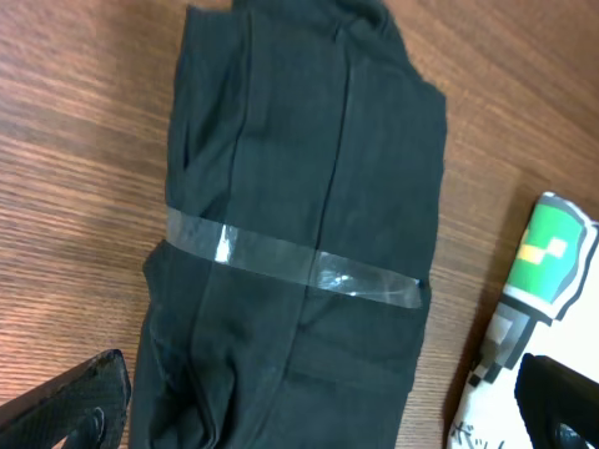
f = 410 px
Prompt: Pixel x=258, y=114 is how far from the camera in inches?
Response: 5.2

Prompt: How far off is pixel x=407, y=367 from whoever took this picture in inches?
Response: 6.5

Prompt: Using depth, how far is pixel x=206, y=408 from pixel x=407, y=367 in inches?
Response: 3.3

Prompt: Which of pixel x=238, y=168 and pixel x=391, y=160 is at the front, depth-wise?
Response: pixel x=238, y=168

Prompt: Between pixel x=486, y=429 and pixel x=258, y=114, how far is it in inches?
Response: 8.6

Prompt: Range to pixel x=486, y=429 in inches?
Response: 8.9

